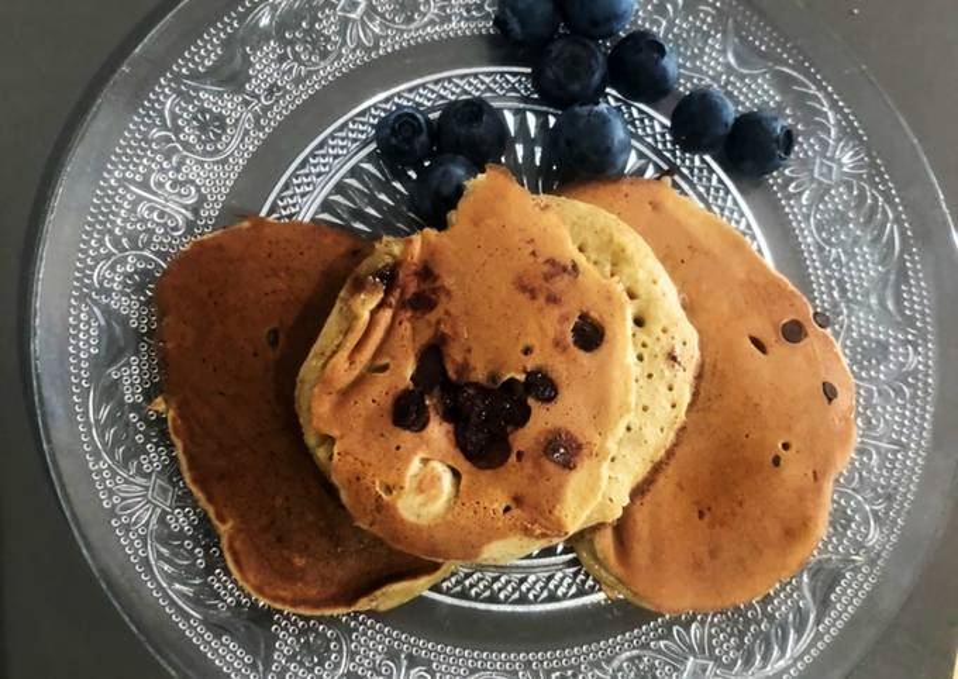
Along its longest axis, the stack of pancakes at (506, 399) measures 141 mm.
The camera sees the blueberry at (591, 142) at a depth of 297 mm.
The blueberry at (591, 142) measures 17 mm across.
